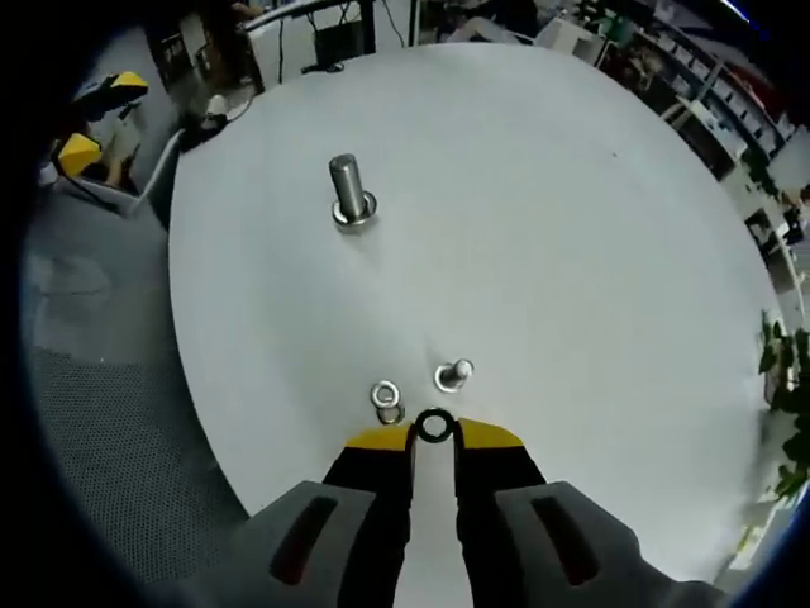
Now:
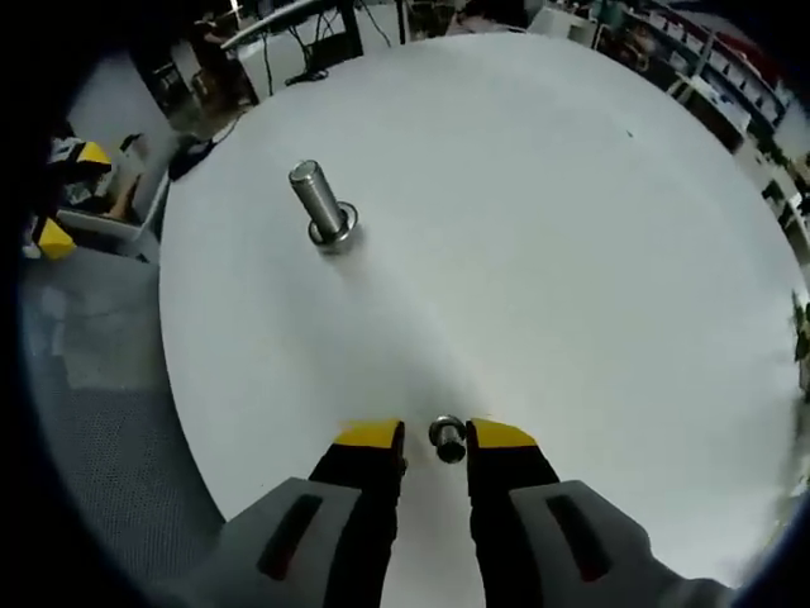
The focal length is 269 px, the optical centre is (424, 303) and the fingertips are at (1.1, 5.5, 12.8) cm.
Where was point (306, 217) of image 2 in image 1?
[334, 199]
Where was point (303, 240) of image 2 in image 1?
[322, 220]
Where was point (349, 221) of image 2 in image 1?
[369, 207]
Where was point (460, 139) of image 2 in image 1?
[464, 146]
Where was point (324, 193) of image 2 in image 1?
[355, 182]
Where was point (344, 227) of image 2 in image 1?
[365, 213]
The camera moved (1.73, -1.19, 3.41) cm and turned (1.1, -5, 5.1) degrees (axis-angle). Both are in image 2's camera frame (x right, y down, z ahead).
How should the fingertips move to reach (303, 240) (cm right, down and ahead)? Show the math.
Same point in image 1: (322, 220)
Lens distortion: small
Corrected for the turn = (322, 220) rotated by (-1.1, 5, -5.1) degrees = (342, 236)
Parallax in x = 342 − 303 = 39 px
Pixels from centre = 342 − 424 = -82 px
Depth = (focal length × move right − pixels from centre × move ahead) / parallax = (269 × 1.73 − (-82) × 3.41) / 39 = (465.37 − (-279.62)) / 39 = 744.99 / 39 = 19.1 cm
Right of the camera ≈ -9.6 cm
Down from the camera ≈ -5.0 cm
Offset = (right, down, depth) − fingertips = (-9.6, -5.0, 19.1) − (1.1, 5.5, 12.8) = (-10.7, -10.5, 6.3) cm
Would the fingertips close on that exact spot? no
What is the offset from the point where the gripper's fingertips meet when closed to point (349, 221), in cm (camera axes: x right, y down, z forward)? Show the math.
Same point in image 1: (369, 207)
Lens distortion: small
Corrected for the turn = (369, 207) rotated by (-1.1, 5, -5.1) degrees = (385, 218)
Parallax in x = 385 − 349 = 36 px
Pixels from centre = 385 − 424 = -39 px
Depth = (focal length × move right − pixels from centre × move ahead) / parallax = (269 × 1.73 − (-39) × 3.41) / 36 = (465.37 − (-132.99)) / 36 = 598.36 / 36 = 16.6 cm
Right of the camera ≈ -4.9 cm
Down from the camera ≈ -5.4 cm
Offset = (right, down, depth) − fingertips = (-4.9, -5.4, 16.6) − (1.1, 5.5, 12.8) = (-6.0, -10.9, 3.8) cm
Would the fingertips close on that exact spot? no
